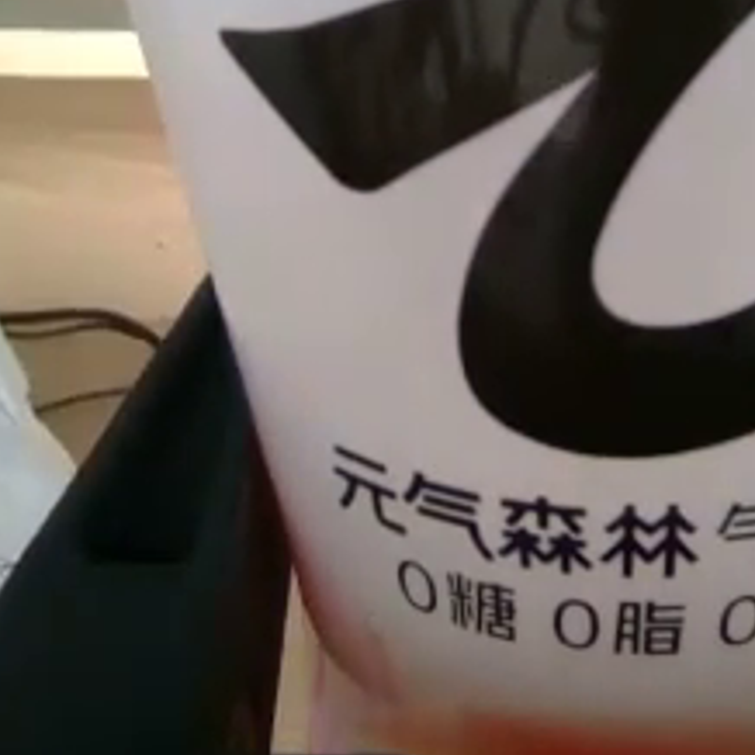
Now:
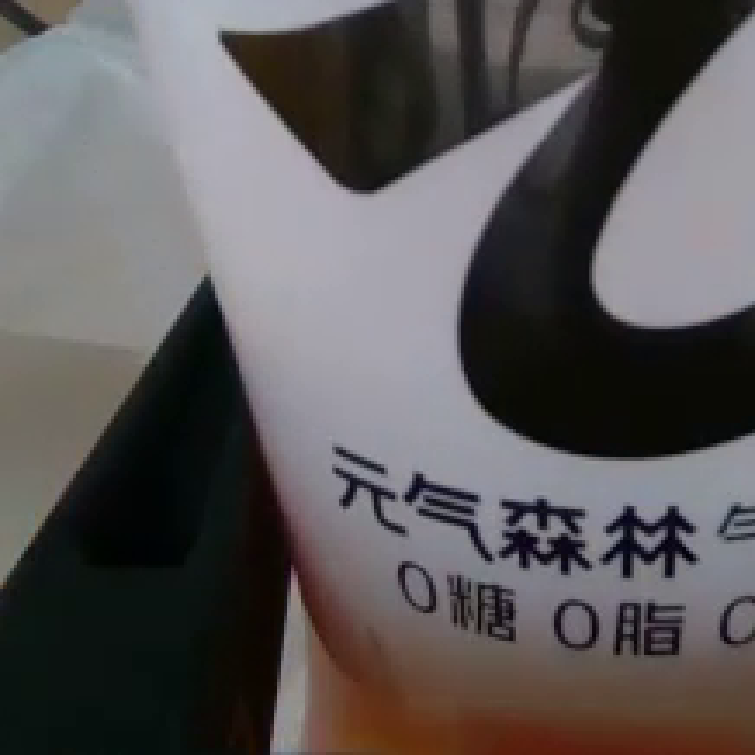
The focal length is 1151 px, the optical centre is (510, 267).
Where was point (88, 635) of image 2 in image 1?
on the gripper
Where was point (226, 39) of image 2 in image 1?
on the gripper
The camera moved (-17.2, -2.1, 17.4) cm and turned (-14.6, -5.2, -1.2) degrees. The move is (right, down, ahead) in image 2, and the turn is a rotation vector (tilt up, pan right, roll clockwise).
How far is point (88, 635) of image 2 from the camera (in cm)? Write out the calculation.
In image 1: it moves with the camera, so can't triangulate
Estimated depth ≈ 7.4 cm
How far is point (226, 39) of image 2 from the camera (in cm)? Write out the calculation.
In image 1: it moves with the camera, so can't triangulate
Estimated depth ≈ 6.1 cm
